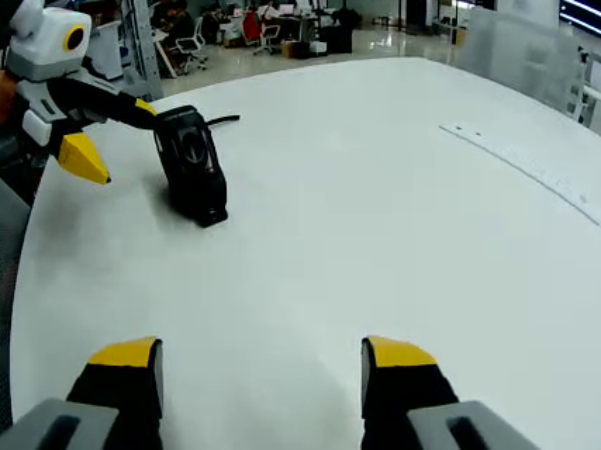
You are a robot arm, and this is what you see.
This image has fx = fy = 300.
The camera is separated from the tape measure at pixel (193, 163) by 232 mm.
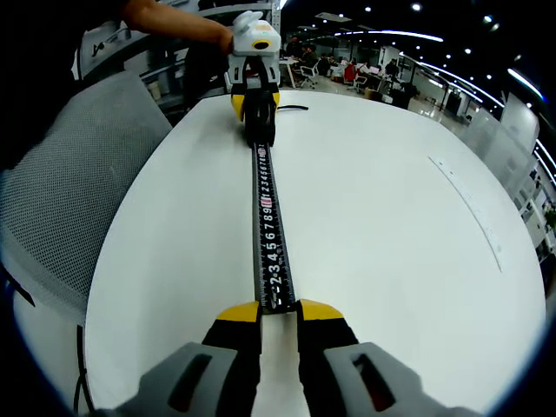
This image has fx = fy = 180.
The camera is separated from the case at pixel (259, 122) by 240 mm.
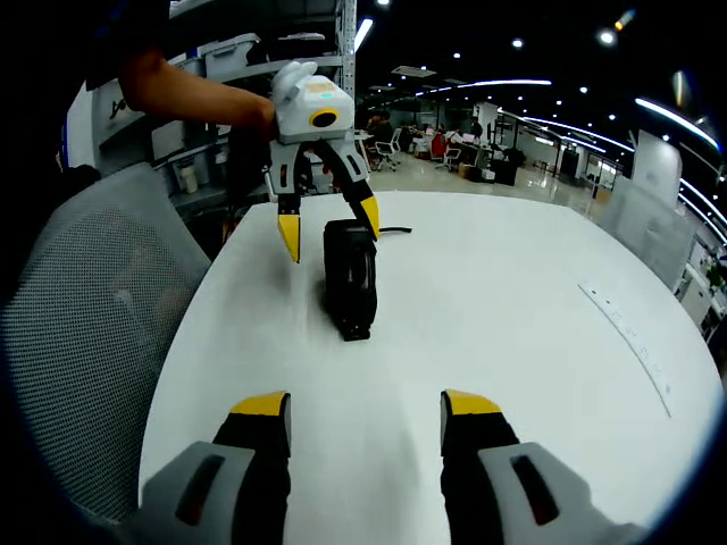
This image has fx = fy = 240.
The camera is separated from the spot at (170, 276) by 248 mm.
